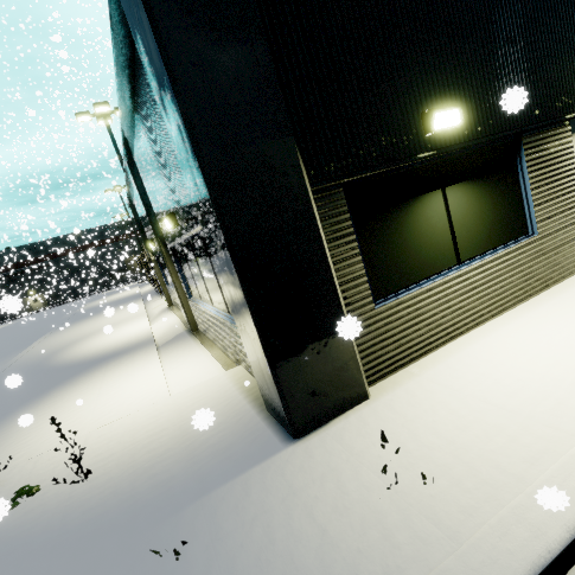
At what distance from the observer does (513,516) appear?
2.19 m

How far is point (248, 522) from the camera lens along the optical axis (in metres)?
3.01

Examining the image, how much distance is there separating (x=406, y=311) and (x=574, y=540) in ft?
9.26

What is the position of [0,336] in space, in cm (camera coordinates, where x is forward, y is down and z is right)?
(3709, 447, -2582)

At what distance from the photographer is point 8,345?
26061 millimetres

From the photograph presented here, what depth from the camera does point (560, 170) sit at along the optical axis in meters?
5.52

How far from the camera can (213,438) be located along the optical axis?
4.53 meters

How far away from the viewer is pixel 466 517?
234 cm

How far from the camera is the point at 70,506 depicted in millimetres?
4118

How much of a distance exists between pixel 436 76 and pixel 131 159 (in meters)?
8.49

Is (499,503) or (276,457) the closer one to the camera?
(499,503)

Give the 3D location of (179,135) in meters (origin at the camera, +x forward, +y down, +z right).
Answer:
(3.75, -1.44, -1.01)

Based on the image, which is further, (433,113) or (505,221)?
(505,221)

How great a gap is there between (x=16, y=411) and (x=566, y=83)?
11887mm

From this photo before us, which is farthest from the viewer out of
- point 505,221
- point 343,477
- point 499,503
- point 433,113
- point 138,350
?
point 138,350

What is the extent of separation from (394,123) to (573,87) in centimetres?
358

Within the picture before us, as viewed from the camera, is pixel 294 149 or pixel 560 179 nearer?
pixel 294 149

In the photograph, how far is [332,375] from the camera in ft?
13.1

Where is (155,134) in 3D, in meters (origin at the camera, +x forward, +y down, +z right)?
(6.22, -2.39, -2.03)

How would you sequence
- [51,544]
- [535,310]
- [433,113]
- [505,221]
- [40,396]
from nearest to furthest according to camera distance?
[51,544], [433,113], [535,310], [505,221], [40,396]

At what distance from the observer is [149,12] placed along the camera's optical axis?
3263 millimetres

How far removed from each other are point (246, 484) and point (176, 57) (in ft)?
12.4

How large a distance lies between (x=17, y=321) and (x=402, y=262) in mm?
62583
